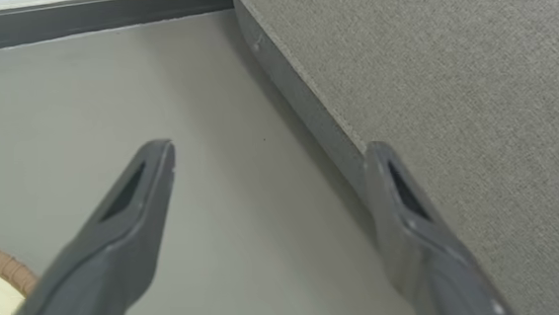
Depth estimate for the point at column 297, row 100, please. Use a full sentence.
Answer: The distance between the lens and the point at column 297, row 100 is 52.0 centimeters.
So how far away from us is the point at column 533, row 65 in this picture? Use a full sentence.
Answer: The camera depth at the point at column 533, row 65 is 32.6 centimeters.
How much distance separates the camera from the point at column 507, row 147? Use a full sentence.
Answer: The camera depth at the point at column 507, row 147 is 34.9 centimeters.
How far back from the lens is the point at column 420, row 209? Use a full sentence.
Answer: Looking through the camera, the point at column 420, row 209 is about 10.1 centimeters away.
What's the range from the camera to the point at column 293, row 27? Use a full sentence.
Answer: Judging by eye, the point at column 293, row 27 is 47.2 centimeters from the camera.
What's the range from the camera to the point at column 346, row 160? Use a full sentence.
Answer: The point at column 346, row 160 lies at roughly 48.8 centimeters from the camera.
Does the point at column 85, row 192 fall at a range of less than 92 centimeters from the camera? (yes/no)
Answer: Yes.
